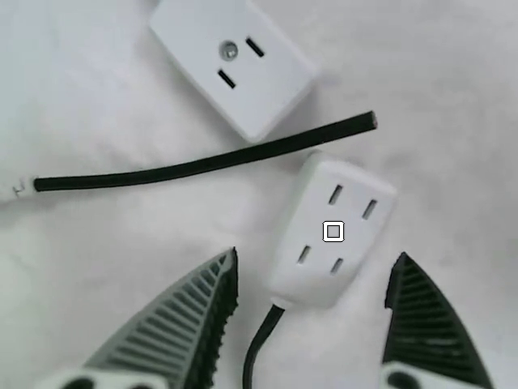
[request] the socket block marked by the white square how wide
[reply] I'd estimate 3.2 cm.
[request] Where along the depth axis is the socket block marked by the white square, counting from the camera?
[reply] 12.8 cm, roughly.
